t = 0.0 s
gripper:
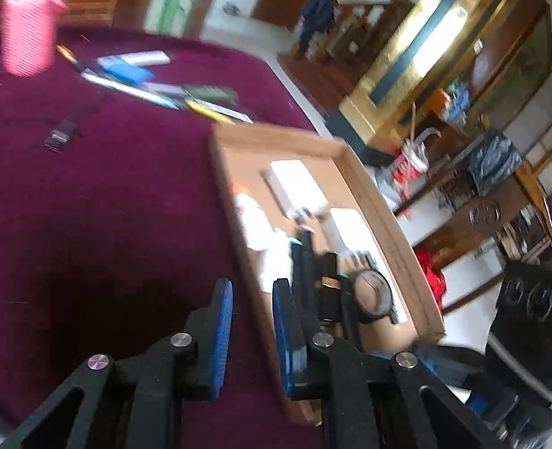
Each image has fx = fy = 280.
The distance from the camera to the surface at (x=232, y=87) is 43.3 cm.
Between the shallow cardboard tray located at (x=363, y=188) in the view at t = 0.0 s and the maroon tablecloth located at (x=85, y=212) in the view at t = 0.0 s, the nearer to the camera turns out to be the maroon tablecloth.
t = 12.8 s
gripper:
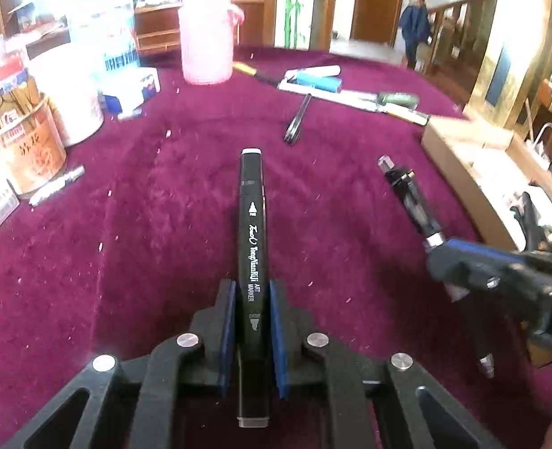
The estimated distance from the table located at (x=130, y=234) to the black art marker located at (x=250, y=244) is 11.4 cm.
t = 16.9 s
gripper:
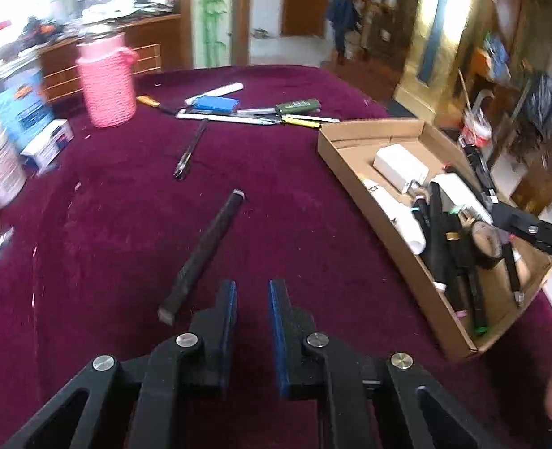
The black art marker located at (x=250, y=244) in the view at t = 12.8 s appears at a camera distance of 12.8 cm.
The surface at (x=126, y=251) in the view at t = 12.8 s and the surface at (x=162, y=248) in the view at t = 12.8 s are 2.8 cm apart.
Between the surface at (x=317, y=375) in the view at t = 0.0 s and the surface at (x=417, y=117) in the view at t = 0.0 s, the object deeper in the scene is the surface at (x=417, y=117) in the view at t = 0.0 s.
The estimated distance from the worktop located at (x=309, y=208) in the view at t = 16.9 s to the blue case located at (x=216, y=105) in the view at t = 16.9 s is 24.1 cm.
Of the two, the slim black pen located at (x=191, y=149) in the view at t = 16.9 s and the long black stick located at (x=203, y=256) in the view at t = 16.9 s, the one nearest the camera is the long black stick.
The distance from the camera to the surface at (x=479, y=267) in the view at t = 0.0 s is 245.9 cm.
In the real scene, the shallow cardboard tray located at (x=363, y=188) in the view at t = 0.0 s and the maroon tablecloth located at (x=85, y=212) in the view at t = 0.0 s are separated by 34.1 cm, point to point.
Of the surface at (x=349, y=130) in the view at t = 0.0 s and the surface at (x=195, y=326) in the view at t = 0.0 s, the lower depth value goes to the surface at (x=195, y=326) in the view at t = 0.0 s.
